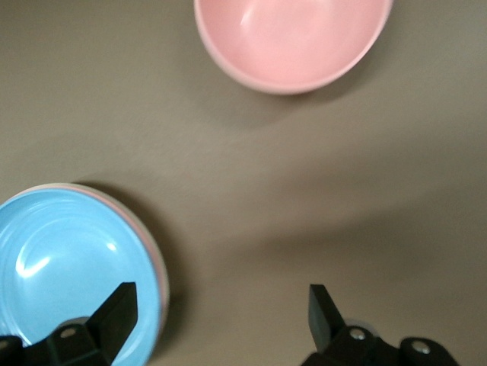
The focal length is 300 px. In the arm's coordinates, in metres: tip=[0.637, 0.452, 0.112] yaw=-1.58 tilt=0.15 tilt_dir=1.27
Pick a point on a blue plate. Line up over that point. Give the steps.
Blue plate: pixel (70, 249)
Where the gripper would land: (250, 239)
Offset right in the image ~ -0.179 m
Offset up in the image ~ -0.012 m
Image right, in the arm's axes = (cos(yaw), sin(yaw)) = (cos(-1.58), sin(-1.58)) = (-0.009, -1.000)
Image up, in the arm's axes = (-sin(yaw), cos(yaw)) = (1.000, -0.009)
Move = offset right * image right + offset up * image up = -0.179 * (-0.009, -1.000) + (-0.012) * (1.000, -0.009) = (-0.010, 0.179) m
New position = tip + move = (0.637, 0.452) + (-0.010, 0.179) = (0.627, 0.631) m
Distance to move = sqrt((-0.010)**2 + 0.179**2) = 0.179 m
Lined up before moving (within 0.02 m)? 0.179 >= 0.02, so no
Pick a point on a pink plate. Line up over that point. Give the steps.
Pink plate: pixel (278, 46)
Where the gripper would land: (250, 239)
Offset right in the image ~ 0.027 m
Offset up in the image ~ 0.168 m
Image right, in the arm's axes = (cos(yaw), sin(yaw)) = (cos(-1.58), sin(-1.58)) = (-0.009, -1.000)
Image up, in the arm's axes = (-sin(yaw), cos(yaw)) = (1.000, -0.009)
Move = offset right * image right + offset up * image up = 0.027 * (-0.009, -1.000) + 0.168 * (1.000, -0.009) = (0.168, -0.029) m
New position = tip + move = (0.637, 0.452) + (0.168, -0.029) = (0.805, 0.423) m
Distance to move = sqrt(0.168**2 + (-0.029)**2) = 0.170 m
Lined up before moving (within 0.02 m)? 0.170 >= 0.02, so no
